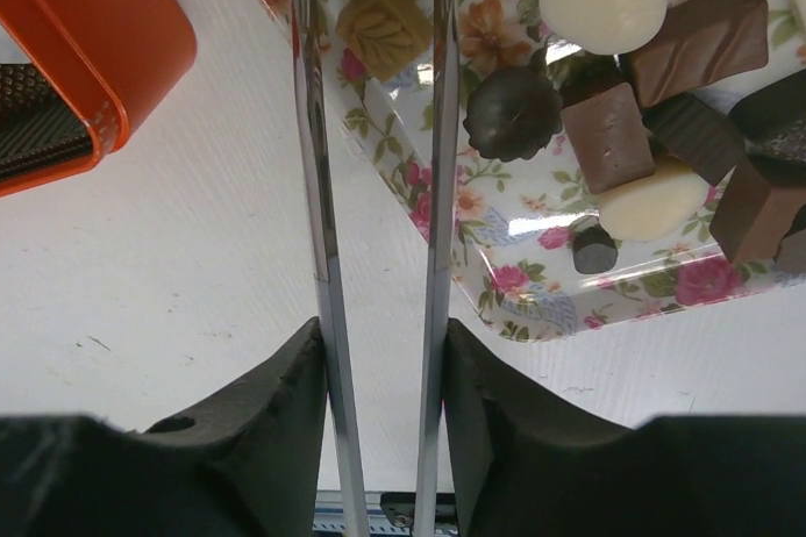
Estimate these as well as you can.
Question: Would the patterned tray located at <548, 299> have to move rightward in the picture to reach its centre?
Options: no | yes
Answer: no

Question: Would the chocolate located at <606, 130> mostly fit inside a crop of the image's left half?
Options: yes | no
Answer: no

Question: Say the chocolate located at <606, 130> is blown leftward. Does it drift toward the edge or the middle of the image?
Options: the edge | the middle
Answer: the middle

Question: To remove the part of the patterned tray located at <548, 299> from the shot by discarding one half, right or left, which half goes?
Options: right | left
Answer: right

